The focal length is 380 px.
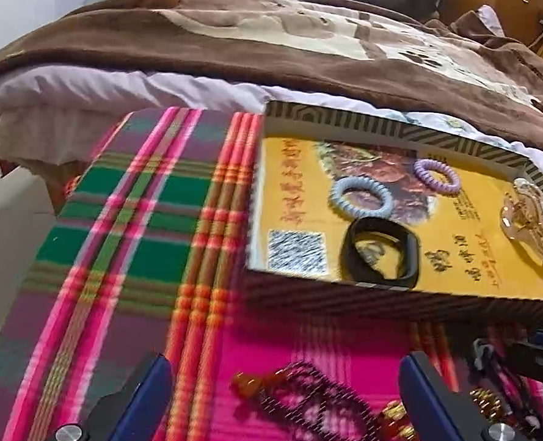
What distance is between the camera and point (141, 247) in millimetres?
242

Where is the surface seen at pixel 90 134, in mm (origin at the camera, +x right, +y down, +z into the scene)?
(-298, -147, 558)

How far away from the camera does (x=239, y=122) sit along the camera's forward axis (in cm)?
39.5

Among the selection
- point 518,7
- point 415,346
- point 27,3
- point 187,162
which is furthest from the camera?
point 518,7

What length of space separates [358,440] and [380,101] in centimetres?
59.4

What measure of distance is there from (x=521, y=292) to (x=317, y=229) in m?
0.17

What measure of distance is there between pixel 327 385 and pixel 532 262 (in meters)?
0.24

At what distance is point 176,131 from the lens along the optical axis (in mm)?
364

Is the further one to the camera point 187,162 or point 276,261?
point 187,162

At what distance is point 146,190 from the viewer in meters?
0.29

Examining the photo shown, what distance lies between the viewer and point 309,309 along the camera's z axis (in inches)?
8.42

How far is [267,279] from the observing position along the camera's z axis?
19.7 cm

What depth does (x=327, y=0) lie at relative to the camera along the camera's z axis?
5.162 feet

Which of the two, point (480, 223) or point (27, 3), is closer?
point (480, 223)

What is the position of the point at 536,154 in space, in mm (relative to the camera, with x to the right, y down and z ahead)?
(544, -151, 629)

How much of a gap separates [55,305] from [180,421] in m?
0.11

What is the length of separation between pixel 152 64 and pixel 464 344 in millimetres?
599

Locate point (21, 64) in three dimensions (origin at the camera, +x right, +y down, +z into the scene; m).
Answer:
(-0.440, -0.286, 0.514)

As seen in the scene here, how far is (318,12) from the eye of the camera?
3.950 feet

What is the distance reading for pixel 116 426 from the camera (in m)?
0.07

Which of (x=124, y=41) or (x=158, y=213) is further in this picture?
(x=124, y=41)

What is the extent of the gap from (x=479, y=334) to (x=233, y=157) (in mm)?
251

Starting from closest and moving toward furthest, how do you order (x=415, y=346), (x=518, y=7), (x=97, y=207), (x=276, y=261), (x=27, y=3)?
(x=415, y=346) → (x=276, y=261) → (x=97, y=207) → (x=27, y=3) → (x=518, y=7)
